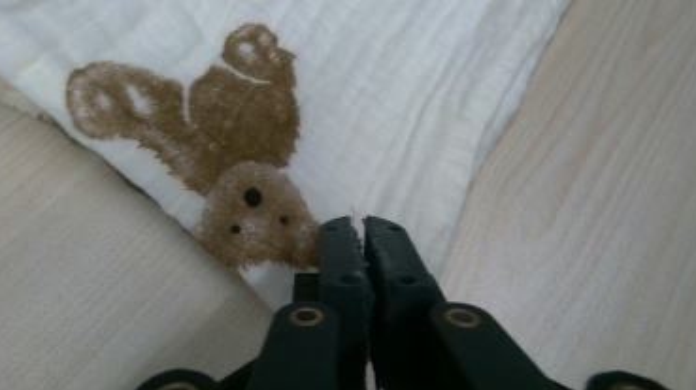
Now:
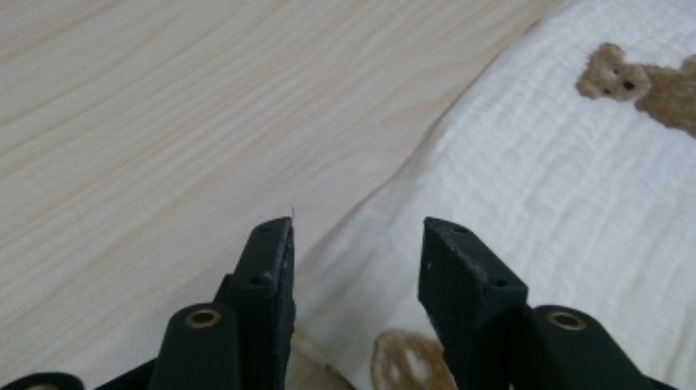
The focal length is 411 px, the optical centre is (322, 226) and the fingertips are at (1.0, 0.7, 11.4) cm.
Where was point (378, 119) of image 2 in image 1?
out of view
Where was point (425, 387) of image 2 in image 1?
[148, 121]
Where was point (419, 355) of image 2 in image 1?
[144, 91]
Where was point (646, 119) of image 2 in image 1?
out of view
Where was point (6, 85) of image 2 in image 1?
out of view
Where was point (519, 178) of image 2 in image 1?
out of view
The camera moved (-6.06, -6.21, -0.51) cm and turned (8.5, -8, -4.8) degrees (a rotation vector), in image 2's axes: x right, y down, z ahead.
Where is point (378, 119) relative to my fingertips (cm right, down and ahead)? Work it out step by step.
In image 1: out of view, so can't triangulate
Estimated depth ≈ 18.3 cm
Right of the camera = (x - centre x) · depth / focal length = (378 - 322) · 18.3 / 411 = 2.5 cm
Down from the camera = (y - centre y) · depth / focal length = (119 - 226) · 18.3 / 411 = -4.8 cm
Offset = (right, down, depth) - fingertips = (2.5, -4.8, 18.3) - (1.0, 0.7, 11.4) = (1.5, -5.5, 6.9) cm
Between the fingers? no
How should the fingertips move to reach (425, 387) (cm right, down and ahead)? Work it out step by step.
In image 1: (148, 121)
Lens distortion: small
Corrected for the turn = (148, 121) rotated by (-8.5, 8, 4.8) degrees = (222, 177)
Parallax in y = 177 - 387 = -210 px
Pixels from centre = 177 - 226 = -49 px
Depth = (focal length · move down - pixels from centre · move ahead) / parallax = (411 · (-6.21) - (-49) · (-0.51)) / (-210) = (-2552.31 - 24.99) / (-210) = -2577.3 / (-210) = 12.3 cm
Right of the camera = (x - centre x) · depth / focal length = (425 - 322) · 12.3 / 411 = 3.1 cm
Down from the camera = (y - centre y) · depth / focal length = (387 - 226) · 12.3 / 411 = 4.8 cm
Offset = (right, down, depth) - fingertips = (3.1, 4.8, 12.3) - (1.0, 0.7, 11.4) = (2.1, 4.1, 0.9) cm
Between the fingers? no
